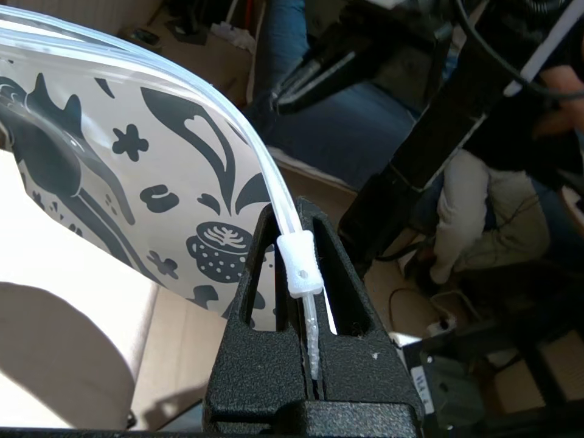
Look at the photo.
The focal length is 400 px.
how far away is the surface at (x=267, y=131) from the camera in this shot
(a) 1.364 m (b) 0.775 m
a
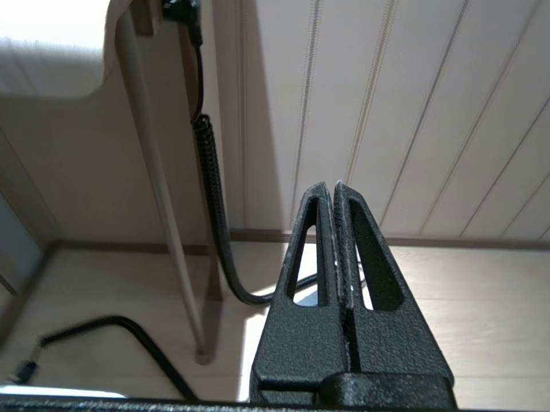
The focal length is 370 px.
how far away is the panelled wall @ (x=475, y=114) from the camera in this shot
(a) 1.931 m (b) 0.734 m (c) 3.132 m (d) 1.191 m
b
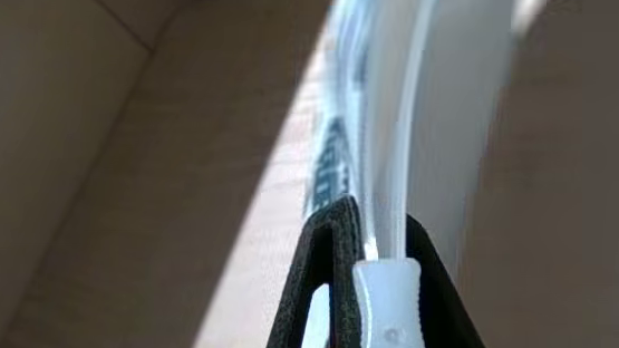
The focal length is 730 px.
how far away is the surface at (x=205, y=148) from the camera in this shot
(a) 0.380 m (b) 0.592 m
a
